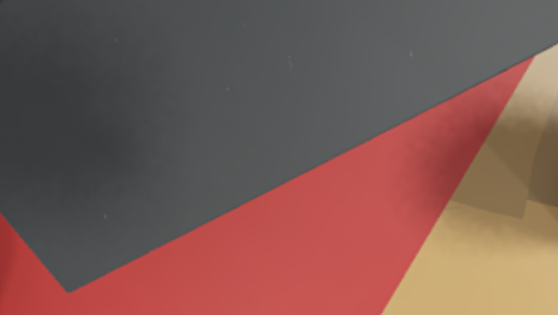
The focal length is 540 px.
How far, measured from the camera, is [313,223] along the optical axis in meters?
0.22

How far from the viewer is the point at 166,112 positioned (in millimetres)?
174

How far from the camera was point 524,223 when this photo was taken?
0.718ft

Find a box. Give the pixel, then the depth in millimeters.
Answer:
[265,33], 164 millimeters

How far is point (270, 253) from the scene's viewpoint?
228 mm

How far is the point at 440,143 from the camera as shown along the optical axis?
207 millimetres
